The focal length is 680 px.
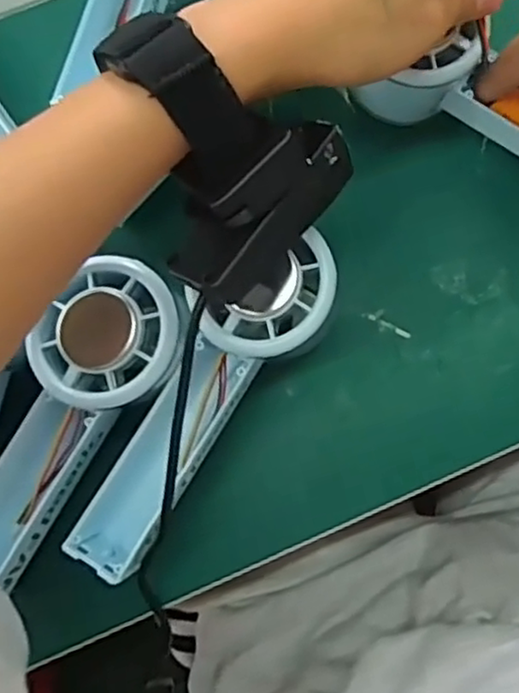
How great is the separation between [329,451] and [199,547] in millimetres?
68

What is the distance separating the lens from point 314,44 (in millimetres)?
207

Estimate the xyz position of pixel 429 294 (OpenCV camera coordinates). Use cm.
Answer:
(7.9, -2.4, 30.8)

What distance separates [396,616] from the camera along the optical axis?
40.6 centimetres

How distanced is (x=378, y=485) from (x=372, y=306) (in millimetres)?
79

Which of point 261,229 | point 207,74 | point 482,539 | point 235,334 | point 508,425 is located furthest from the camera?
point 482,539

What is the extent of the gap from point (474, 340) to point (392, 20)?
0.499ft

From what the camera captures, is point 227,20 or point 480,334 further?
point 480,334

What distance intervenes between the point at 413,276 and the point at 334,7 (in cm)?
14.0

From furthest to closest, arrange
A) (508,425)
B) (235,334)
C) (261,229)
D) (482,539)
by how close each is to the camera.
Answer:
1. (482,539)
2. (508,425)
3. (235,334)
4. (261,229)

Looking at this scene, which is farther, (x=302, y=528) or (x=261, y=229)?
(x=302, y=528)

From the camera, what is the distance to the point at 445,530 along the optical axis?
0.42 meters

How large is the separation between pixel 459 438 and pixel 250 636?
23.8 cm

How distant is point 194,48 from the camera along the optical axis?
195 millimetres

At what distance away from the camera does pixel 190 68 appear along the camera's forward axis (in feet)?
0.64

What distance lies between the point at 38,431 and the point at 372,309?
15.0 cm

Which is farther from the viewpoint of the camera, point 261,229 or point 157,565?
point 157,565

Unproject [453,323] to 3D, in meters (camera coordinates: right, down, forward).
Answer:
(0.090, -0.011, 0.305)

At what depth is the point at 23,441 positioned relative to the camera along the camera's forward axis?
0.30 metres

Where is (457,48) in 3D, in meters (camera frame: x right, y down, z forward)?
(0.083, -0.124, 0.261)

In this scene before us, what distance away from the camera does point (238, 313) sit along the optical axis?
0.866 ft

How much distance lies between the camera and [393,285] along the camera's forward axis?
0.31 metres

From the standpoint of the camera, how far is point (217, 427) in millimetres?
291
